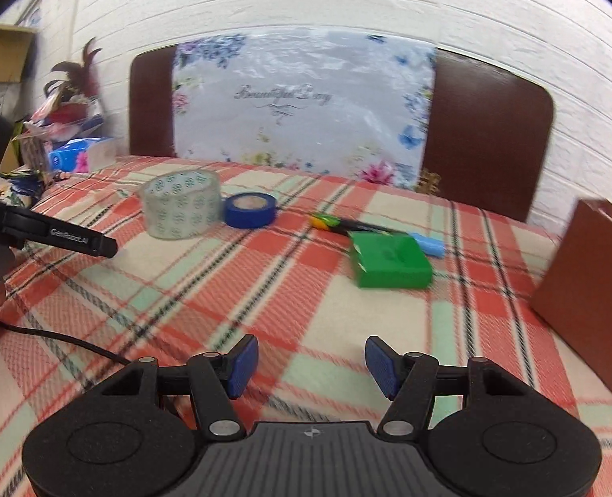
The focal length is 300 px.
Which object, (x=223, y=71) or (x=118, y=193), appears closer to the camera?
(x=118, y=193)

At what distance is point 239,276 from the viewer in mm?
222

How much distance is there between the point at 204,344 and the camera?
0.16 metres

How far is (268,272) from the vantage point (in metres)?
0.23

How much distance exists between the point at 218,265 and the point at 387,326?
0.454ft

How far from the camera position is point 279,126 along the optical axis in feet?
1.56

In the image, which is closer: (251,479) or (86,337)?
(251,479)

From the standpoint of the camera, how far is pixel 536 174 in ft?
1.18

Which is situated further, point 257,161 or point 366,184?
point 257,161

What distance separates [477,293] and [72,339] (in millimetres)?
315

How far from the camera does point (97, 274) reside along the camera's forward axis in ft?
0.68

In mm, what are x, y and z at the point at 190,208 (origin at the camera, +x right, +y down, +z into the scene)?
(-108, -39, 263)

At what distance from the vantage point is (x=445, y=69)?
35.1 cm

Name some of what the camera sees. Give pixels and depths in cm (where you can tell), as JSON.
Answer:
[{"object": "blue cap", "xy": [429, 246]}, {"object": "blue tissue pack", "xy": [81, 152], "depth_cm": 43.7}, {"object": "black cable", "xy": [65, 338]}, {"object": "brown box", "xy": [585, 284]}, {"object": "clear patterned tape roll", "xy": [181, 204]}, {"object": "green box", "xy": [390, 261], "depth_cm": 22.7}]

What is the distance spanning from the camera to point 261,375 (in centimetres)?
14.7

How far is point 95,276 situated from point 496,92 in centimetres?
54.9

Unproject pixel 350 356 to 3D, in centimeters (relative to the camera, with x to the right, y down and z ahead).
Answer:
(2.6, 6.3, 16.3)

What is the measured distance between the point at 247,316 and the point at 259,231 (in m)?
0.12
